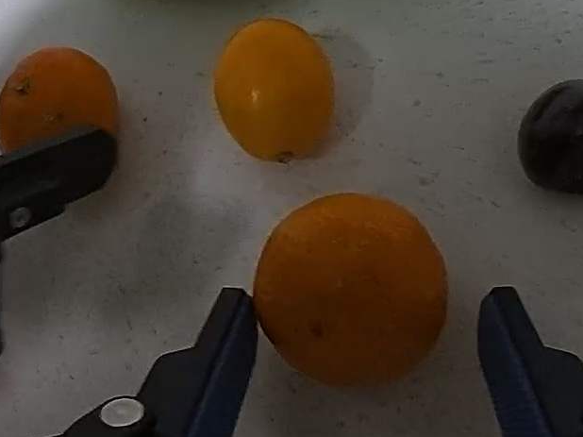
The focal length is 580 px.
Operator: Jaw opening for the small round orange fruit at column 350, row 277?
Robot: 37 mm.
Operator: Need depth of the small round orange fruit at column 350, row 277 from the camera.
Robot: 102 mm.
Operator: What depth would a depth sensor at the camera report for the black fruit at column 581, row 141?
Robot: 120 mm.
Operator: Distance from the small round orange fruit at column 350, row 277 to the black fruit at column 581, row 141?
Robot: 58 mm.
